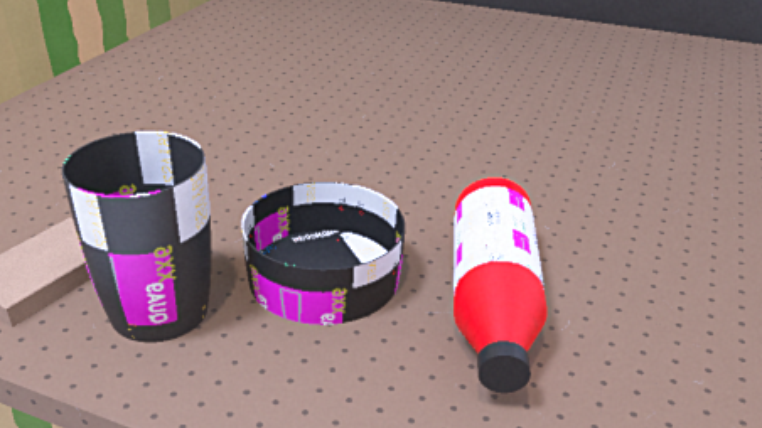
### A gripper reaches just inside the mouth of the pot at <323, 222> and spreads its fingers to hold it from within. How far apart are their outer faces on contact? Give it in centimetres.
11

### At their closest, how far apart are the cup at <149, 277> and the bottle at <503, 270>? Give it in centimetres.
16

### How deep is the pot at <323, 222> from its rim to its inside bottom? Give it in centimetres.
4

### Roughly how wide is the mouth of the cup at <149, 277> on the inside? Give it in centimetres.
8

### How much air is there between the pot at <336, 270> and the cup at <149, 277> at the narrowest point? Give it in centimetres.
2

